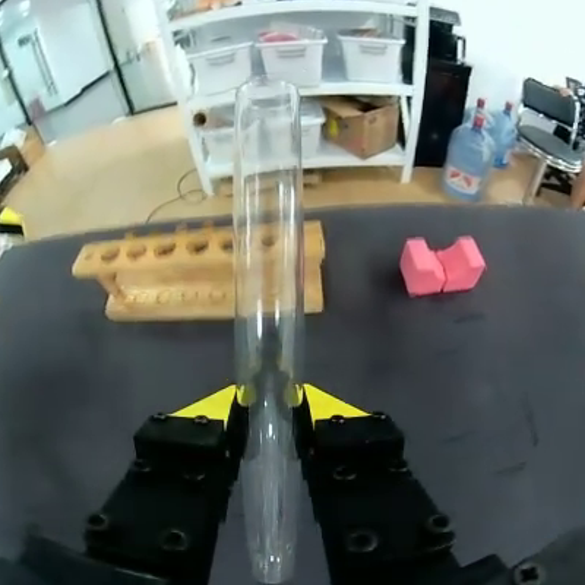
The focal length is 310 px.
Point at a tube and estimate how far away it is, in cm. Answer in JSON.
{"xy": [266, 168], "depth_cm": 10.0}
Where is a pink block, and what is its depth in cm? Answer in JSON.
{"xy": [423, 272], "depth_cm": 27.7}
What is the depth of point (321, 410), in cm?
8.9
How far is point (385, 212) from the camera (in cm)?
38.3
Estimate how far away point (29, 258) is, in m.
0.404
